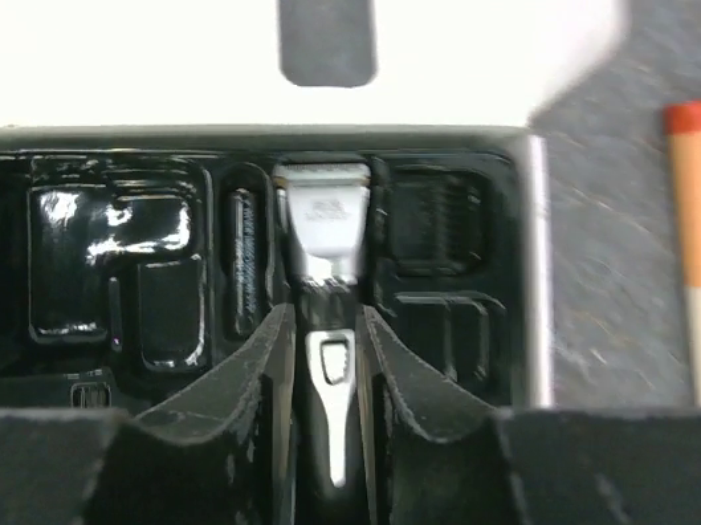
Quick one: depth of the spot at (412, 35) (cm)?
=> about 23.5 centimeters
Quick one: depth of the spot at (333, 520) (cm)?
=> about 25.3 centimeters
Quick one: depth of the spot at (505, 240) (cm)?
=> about 25.1 centimeters
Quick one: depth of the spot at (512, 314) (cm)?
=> about 25.4 centimeters
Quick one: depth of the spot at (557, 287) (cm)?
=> about 31.6 centimeters
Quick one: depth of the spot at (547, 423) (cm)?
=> about 3.4 centimeters
